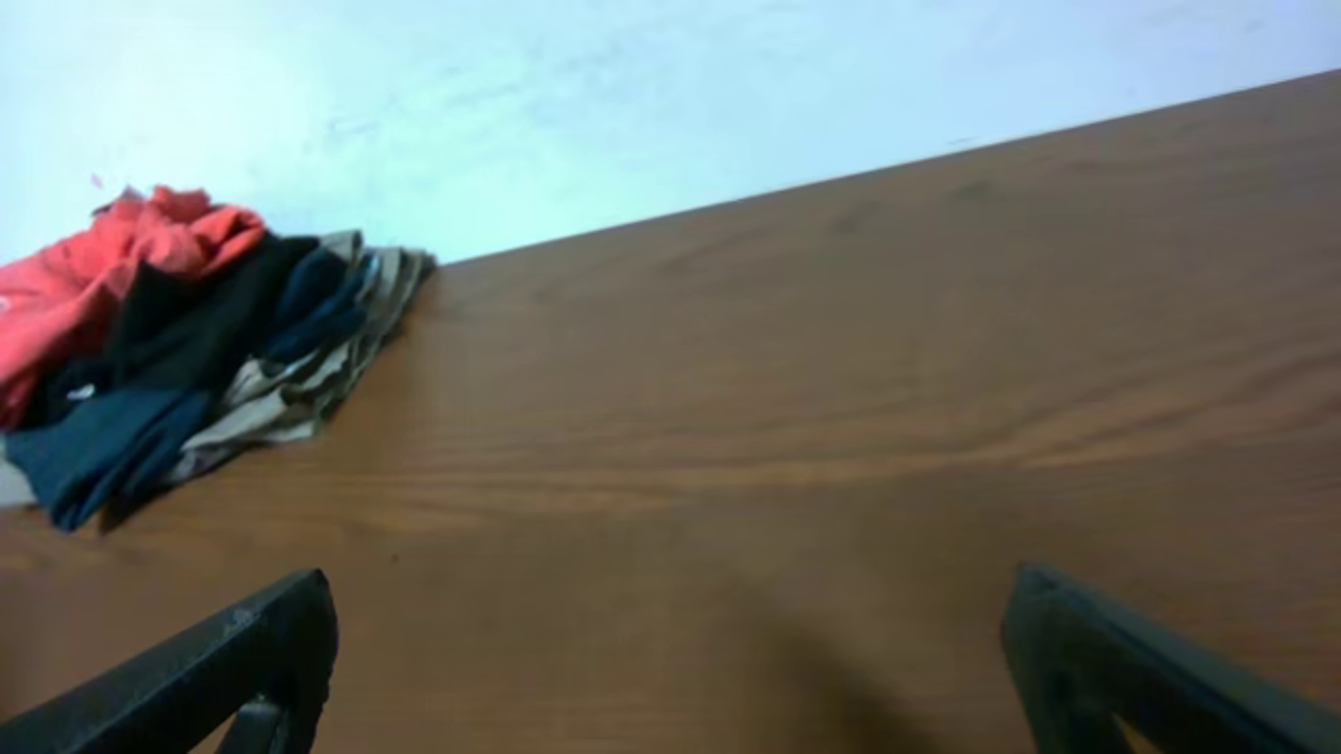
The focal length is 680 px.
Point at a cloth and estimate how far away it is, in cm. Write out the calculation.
Pixel: (95, 459)
Edges: (116, 329), (214, 405)
Apparent size = √((214 − 116)² + (405 − 329)²) = 124 px
Physical size ≈ 8.2 cm
Depth = focal length × physical size ÷ apparent size = 680 × 8.2 ÷ 124 = 45.0 cm
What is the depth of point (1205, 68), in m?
0.481
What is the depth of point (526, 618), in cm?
29.3
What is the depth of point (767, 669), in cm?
24.4
